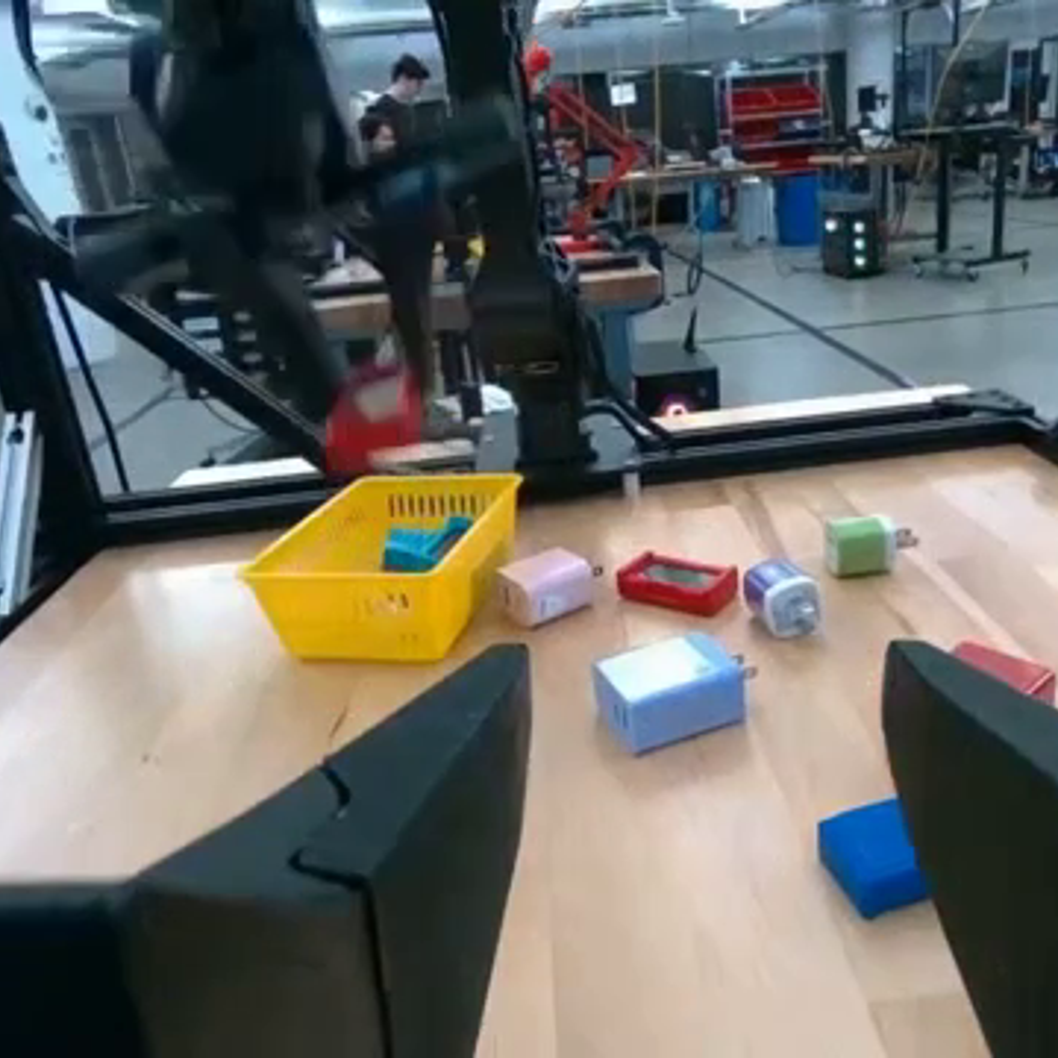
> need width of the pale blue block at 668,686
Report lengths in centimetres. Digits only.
4.3
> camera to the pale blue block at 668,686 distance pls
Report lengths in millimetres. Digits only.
412
